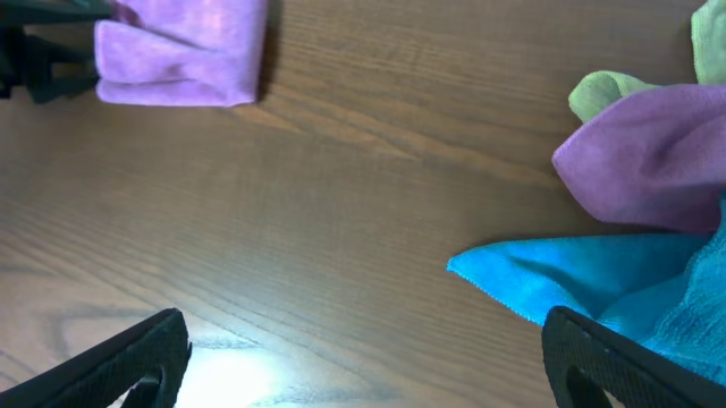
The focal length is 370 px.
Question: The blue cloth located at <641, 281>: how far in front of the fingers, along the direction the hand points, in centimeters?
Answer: 14.0 centimeters.

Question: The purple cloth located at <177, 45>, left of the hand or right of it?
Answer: Left.

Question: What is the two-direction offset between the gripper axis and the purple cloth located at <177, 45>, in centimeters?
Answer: 16.5 centimeters left, then 6.3 centimeters up.

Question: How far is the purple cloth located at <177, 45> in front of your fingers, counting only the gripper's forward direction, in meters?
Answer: 0.283 meters.

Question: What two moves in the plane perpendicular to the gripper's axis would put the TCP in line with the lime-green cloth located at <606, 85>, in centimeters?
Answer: 19.5 centimeters right, then 3.5 centimeters up.

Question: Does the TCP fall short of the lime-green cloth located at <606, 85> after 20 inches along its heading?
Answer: No.

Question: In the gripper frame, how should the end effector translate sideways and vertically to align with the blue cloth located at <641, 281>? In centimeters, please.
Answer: 19.7 centimeters right, then 8.6 centimeters down.

